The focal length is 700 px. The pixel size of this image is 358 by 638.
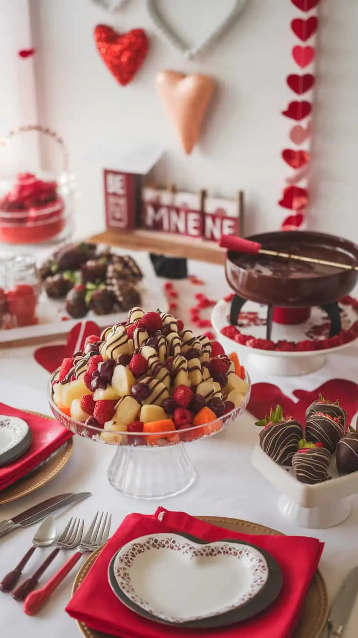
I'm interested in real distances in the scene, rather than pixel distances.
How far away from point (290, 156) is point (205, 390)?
59.1 inches

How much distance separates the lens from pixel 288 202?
8.14ft

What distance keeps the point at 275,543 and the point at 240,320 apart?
2.69 feet

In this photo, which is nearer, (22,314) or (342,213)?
(22,314)

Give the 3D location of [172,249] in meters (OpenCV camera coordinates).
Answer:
(-0.02, -0.25, 2.55)

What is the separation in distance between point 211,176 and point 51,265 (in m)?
0.83

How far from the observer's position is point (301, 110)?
2.34 meters

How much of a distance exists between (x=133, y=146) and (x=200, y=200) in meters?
0.39

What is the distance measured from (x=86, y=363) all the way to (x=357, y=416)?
53 cm

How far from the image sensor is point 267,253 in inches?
68.4

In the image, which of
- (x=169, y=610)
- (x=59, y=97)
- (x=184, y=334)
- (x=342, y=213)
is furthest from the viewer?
(x=59, y=97)

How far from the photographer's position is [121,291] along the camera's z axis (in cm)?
191

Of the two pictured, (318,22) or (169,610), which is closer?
(169,610)

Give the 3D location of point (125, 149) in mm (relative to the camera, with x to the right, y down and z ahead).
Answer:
(-217, -691, 2846)

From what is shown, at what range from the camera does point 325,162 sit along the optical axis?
241cm

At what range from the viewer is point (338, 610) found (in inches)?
36.6

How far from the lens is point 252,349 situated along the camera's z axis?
1.58 metres

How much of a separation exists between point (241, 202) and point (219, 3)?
683 millimetres

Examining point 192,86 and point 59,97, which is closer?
point 192,86

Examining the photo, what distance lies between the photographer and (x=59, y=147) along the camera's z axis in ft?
10.1

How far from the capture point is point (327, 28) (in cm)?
223

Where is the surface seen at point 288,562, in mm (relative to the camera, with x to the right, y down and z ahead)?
(152, 338, 970)

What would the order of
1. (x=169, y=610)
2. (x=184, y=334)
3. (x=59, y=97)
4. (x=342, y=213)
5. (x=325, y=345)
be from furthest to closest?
1. (x=59, y=97)
2. (x=342, y=213)
3. (x=325, y=345)
4. (x=184, y=334)
5. (x=169, y=610)
